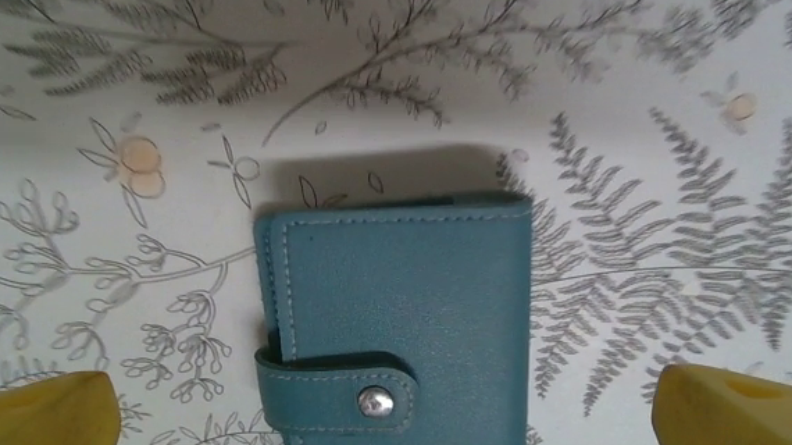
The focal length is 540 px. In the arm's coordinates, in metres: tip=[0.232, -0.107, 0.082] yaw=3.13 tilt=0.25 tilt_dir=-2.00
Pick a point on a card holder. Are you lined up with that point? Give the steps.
Card holder: pixel (392, 363)
Spot straight below the gripper: (362, 283)
Offset right in the image ≈ 0.007 m
Offset up in the image ≈ -0.024 m
Image right, in the arm's axes = (cos(yaw), sin(yaw)) = (cos(3.13), sin(3.13)) = (-1.000, 0.012)
Image up, in the arm's axes = (-sin(yaw), cos(yaw)) = (-0.012, -1.000)
Move = offset right * image right + offset up * image up = 0.007 * (-1.000, 0.012) + (-0.024) * (-0.012, -1.000) = (-0.007, 0.024) m
Goal = tip + move = (0.232, -0.107) + (-0.007, 0.024) = (0.225, -0.083) m
Length of the move = sqrt((-0.007)^2 + 0.024^2) = 0.025 m
Lined up (within 0.02 m)? 0.025 >= 0.02, so no
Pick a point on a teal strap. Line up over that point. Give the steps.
Teal strap: pixel (306, 401)
Spot straight below the gripper: (362, 283)
Offset right in the image ≈ -0.017 m
Offset up in the image ≈ -0.033 m
Image right, in the arm's axes = (cos(yaw), sin(yaw)) = (cos(3.13), sin(3.13)) = (-1.000, 0.012)
Image up, in the arm's axes = (-sin(yaw), cos(yaw)) = (-0.012, -1.000)
Move = offset right * image right + offset up * image up = -0.017 * (-1.000, 0.012) + (-0.033) * (-0.012, -1.000) = (0.017, 0.033) m
Goal = tip + move = (0.232, -0.107) + (0.017, 0.033) = (0.249, -0.074) m
Length of the move = sqrt(0.017^2 + 0.033^2) = 0.037 m
Lined up before the move (within 0.02 m)? 0.037 >= 0.02, so no
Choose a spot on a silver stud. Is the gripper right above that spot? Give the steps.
Silver stud: pixel (374, 401)
Spot straight below the gripper: (362, 283)
Offset right in the image ≈ 0.002 m
Offset up in the image ≈ -0.033 m
Image right, in the arm's axes = (cos(yaw), sin(yaw)) = (cos(3.13), sin(3.13)) = (-1.000, 0.012)
Image up, in the arm's axes = (-sin(yaw), cos(yaw)) = (-0.012, -1.000)
Move = offset right * image right + offset up * image up = 0.002 * (-1.000, 0.012) + (-0.033) * (-0.012, -1.000) = (-0.002, 0.033) m
Goal = tip + move = (0.232, -0.107) + (-0.002, 0.033) = (0.230, -0.074) m
Length of the move = sqrt((-0.002)^2 + 0.033^2) = 0.033 m
Lined up (within 0.02 m)? 0.033 >= 0.02, so no
